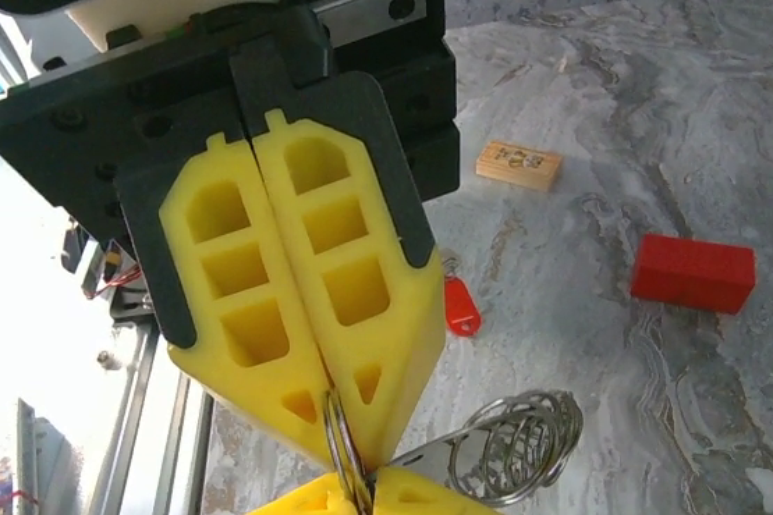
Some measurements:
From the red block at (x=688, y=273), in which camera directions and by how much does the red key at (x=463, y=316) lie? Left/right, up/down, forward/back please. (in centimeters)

left by 12.6 / down by 2.6 / forward by 3.1

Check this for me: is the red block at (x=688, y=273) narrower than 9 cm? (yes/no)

Yes.

